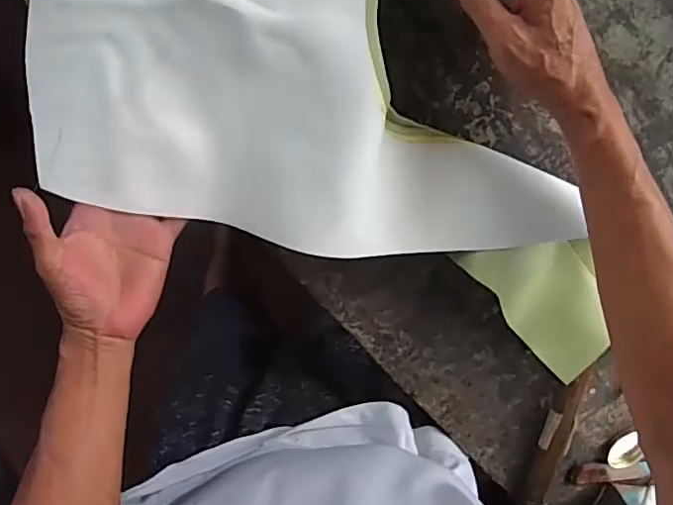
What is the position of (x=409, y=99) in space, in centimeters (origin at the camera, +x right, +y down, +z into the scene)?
(5.2, -10.8, 41.9)

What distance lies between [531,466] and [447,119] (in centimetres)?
36.5

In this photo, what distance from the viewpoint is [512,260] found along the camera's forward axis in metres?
0.449

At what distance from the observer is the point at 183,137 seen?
400 millimetres

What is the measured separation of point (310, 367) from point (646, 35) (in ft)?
1.501

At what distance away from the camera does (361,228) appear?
404 millimetres

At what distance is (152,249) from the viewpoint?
0.425 meters

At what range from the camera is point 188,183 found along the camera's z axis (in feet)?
1.345

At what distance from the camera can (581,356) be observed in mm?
494

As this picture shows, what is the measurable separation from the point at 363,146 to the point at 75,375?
253mm

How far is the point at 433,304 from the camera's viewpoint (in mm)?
493

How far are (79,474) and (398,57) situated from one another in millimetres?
362

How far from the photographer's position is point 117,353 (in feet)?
1.348

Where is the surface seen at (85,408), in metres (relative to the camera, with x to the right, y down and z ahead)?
(-0.173, 0.111, 0.389)

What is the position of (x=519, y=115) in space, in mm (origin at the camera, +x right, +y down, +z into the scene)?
(136, -99, 428)

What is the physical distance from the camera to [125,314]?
0.413m
